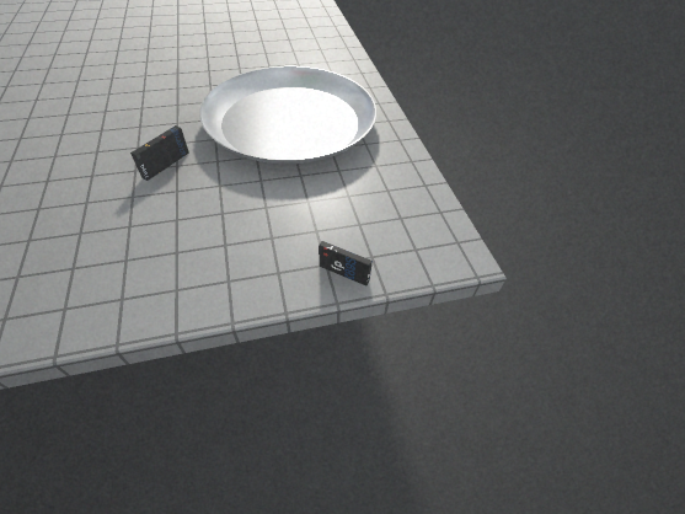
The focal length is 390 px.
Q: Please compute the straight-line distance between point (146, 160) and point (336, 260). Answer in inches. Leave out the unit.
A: 12.0
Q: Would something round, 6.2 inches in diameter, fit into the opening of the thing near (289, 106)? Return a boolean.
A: True
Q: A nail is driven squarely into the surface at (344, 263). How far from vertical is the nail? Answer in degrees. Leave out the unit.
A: 89
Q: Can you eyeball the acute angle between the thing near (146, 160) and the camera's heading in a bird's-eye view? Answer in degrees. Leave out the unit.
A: 30
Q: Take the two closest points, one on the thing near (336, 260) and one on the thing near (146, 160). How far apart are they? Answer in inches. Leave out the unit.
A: 11.1
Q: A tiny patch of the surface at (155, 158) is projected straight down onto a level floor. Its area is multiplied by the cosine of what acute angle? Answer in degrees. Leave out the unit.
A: 90
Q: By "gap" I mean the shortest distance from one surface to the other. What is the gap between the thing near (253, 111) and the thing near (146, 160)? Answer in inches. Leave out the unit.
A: 1.2
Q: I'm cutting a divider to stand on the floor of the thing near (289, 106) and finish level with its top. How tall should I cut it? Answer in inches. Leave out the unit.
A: 1.0
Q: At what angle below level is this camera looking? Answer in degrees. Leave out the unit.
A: 49
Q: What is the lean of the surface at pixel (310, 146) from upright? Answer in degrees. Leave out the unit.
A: 90
